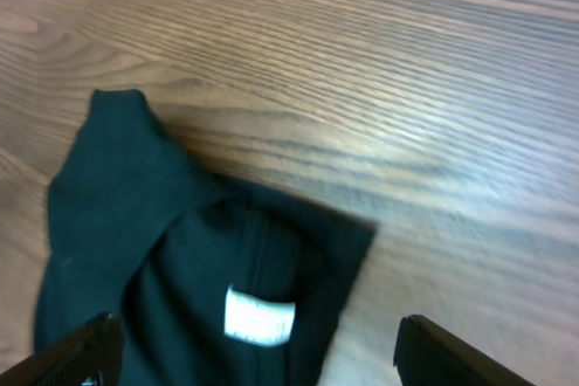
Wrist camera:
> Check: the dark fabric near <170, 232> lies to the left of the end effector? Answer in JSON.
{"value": true}
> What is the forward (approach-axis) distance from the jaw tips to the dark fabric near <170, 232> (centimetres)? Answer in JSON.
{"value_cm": 9.5}
